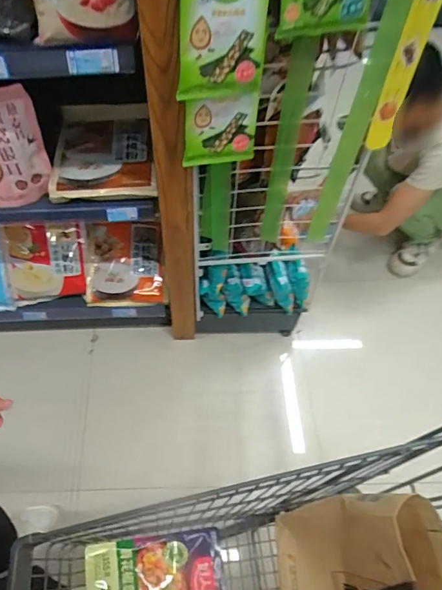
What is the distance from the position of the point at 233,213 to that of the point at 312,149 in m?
0.24

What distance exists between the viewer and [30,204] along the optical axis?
3.713ft

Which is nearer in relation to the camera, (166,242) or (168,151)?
(168,151)

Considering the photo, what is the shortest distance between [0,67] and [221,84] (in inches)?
17.57

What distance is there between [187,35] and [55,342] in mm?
1256

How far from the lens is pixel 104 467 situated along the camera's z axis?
4.122ft

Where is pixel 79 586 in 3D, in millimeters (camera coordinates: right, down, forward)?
(-281, 578, 741)

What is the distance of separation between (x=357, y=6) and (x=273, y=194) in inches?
17.16

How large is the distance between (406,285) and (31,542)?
1.72 metres

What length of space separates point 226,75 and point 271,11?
0.14 metres

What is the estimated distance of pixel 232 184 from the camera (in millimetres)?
1056

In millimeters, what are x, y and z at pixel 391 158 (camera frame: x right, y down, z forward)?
(627, -502, 1663)

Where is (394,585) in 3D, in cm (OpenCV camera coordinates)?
(24.9, 42.1, 58.8)

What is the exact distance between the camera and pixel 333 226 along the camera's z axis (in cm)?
123.4

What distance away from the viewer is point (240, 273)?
1.40m

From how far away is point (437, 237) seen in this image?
6.482 feet

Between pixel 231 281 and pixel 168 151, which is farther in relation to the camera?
pixel 231 281

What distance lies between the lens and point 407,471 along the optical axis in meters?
0.72

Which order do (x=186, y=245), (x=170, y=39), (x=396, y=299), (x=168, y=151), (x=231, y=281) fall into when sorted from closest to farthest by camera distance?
1. (x=170, y=39)
2. (x=168, y=151)
3. (x=186, y=245)
4. (x=231, y=281)
5. (x=396, y=299)

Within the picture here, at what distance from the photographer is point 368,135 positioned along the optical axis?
0.96 m

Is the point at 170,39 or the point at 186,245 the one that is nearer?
the point at 170,39

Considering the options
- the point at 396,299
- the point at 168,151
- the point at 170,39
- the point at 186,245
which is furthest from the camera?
the point at 396,299

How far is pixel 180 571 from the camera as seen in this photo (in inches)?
30.03
